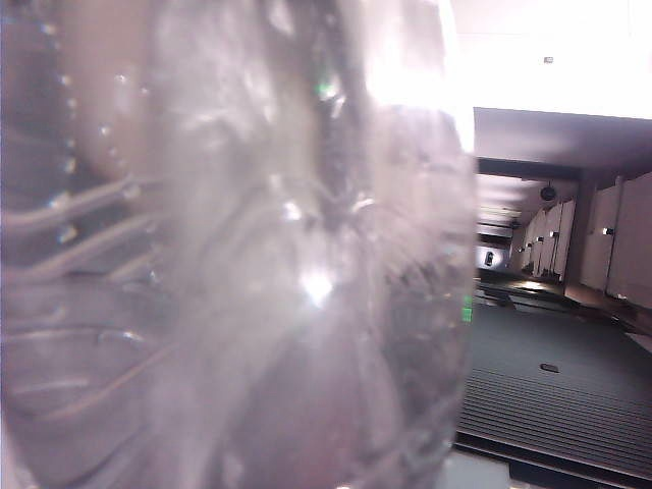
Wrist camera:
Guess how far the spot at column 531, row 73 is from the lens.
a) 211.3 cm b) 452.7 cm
b)
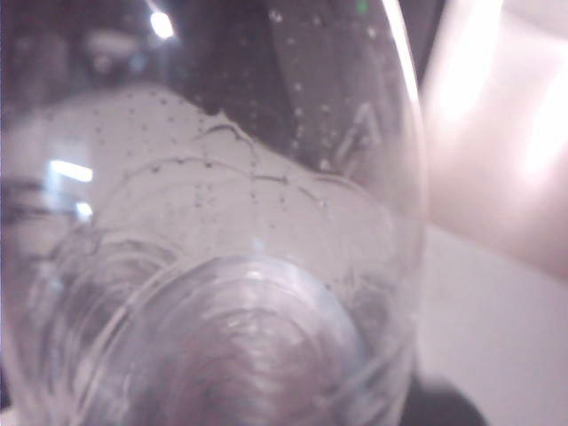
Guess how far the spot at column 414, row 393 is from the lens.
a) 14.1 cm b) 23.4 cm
b)
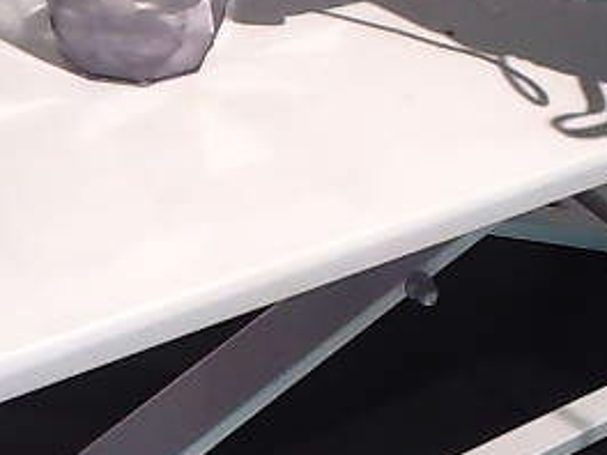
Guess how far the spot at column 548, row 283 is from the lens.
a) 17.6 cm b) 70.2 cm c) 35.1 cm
b)
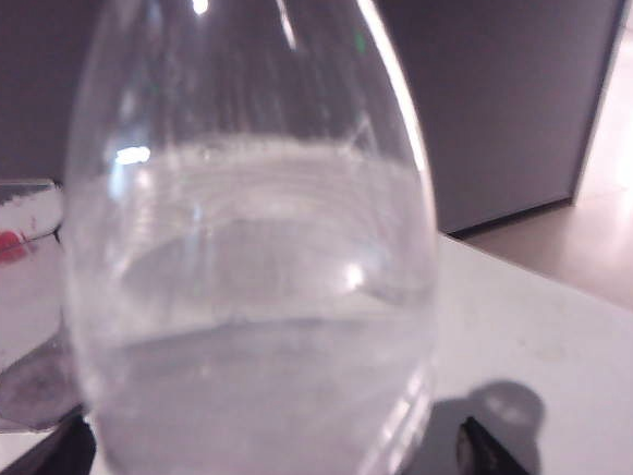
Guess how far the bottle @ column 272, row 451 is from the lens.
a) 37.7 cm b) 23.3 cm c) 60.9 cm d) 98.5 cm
b)
